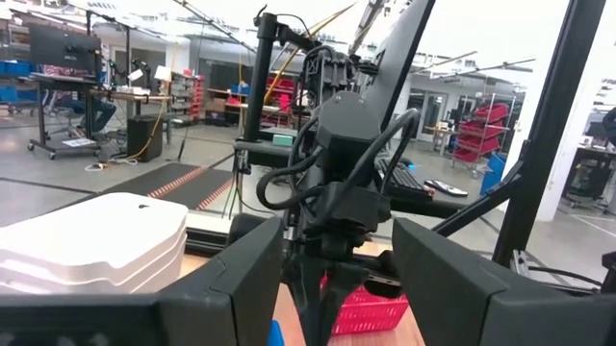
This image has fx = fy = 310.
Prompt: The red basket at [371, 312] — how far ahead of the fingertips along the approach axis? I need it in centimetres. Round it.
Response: 24

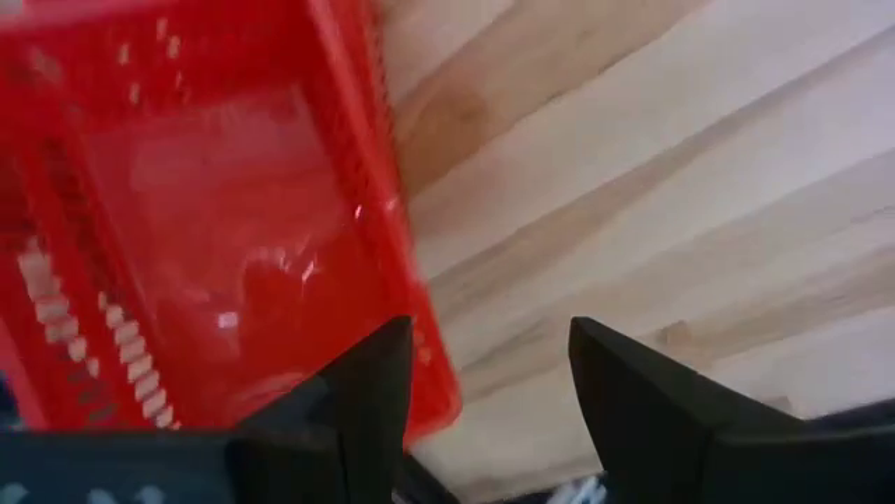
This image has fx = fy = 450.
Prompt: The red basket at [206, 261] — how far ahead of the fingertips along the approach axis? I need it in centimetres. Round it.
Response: 12

